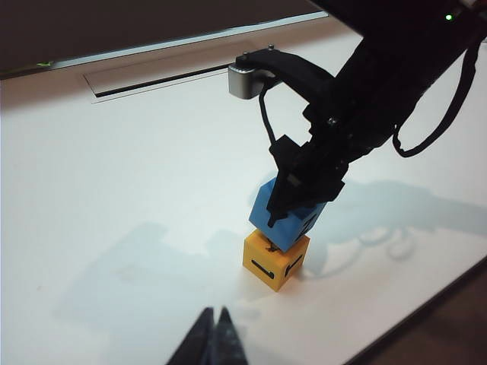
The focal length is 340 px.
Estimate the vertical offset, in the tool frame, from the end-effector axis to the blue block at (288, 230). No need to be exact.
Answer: You'd move 11 centimetres down.
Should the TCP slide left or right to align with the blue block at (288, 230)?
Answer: It's right for the blue block at (288, 230).
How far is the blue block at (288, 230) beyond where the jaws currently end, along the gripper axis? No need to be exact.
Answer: Close to 19 centimetres.
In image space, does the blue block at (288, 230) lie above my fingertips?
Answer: Yes.
